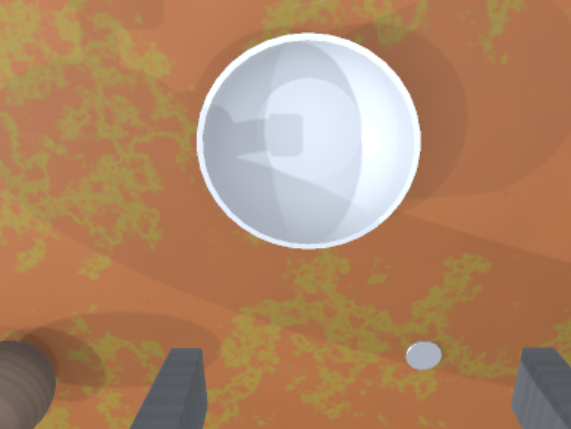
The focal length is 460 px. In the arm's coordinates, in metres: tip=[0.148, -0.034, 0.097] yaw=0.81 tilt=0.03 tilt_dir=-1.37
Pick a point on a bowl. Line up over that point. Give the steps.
Bowl: pixel (308, 141)
Where the gripper would land: (329, 120)
Offset right in the picture ≈ -0.012 m
Offset up in the picture ≈ -0.012 m
Picture right, in the arm's axes = (cos(yaw), sin(yaw)) = (cos(0.81), sin(0.81)) = (0.689, 0.724)
Picture up, in the arm's axes = (-sin(yaw), cos(yaw)) = (-0.724, 0.689)
Move = offset right · picture right + offset up · picture up = -0.012 · (0.689, 0.724) + (-0.012) · (-0.724, 0.689) = (0.000, -0.017) m
Goal = tip + move = (0.148, -0.034) + (0.000, -0.017) = (0.148, -0.051) m
Length of the move = √(0.000² + (-0.017)²) = 0.017 m
Already lined up (within 0.02 m)? 0.017 < 0.02, so yes
